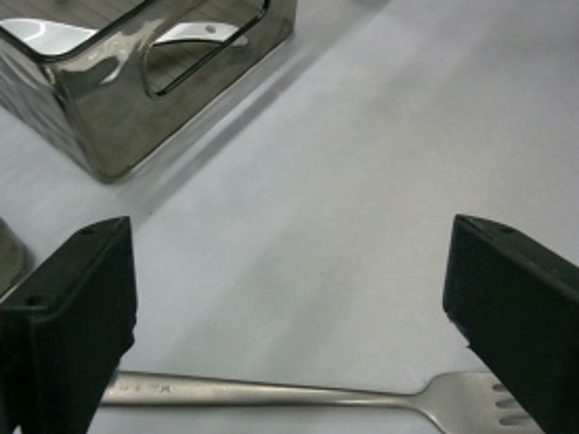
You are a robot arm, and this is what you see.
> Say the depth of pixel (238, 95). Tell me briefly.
0.241 m or so.
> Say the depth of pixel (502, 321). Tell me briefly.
0.087 m or so.
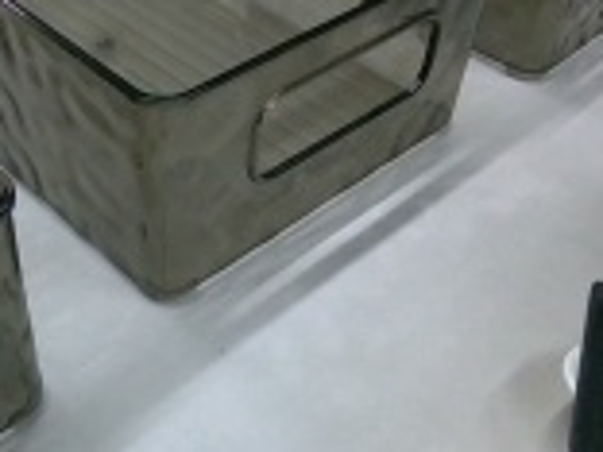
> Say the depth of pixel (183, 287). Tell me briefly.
0.254 m or so.
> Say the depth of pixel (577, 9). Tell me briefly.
0.354 m or so.
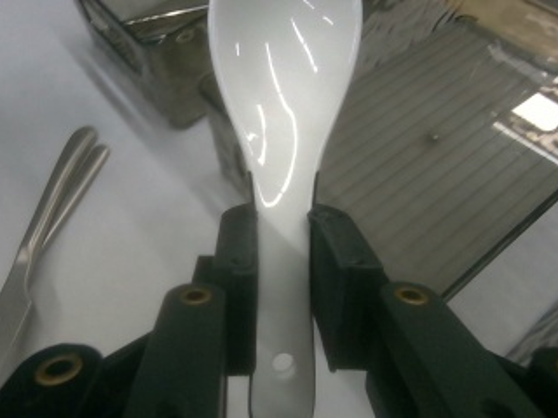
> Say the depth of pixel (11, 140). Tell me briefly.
0.274 m or so.
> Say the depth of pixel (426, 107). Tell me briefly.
0.283 m or so.
